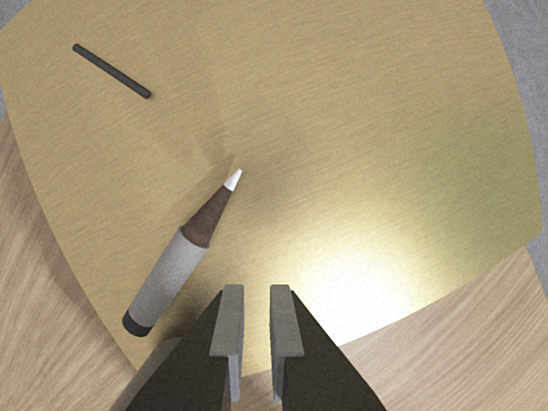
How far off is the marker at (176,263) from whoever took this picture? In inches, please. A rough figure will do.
Looks like 5 in.
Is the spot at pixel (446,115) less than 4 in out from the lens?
no
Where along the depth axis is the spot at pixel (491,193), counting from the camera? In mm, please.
154 mm.
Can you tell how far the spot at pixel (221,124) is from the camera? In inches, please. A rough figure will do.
I'd say 6 in.
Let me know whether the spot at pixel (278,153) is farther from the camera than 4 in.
yes
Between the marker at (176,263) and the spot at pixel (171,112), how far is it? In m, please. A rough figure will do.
The distance is about 0.07 m.
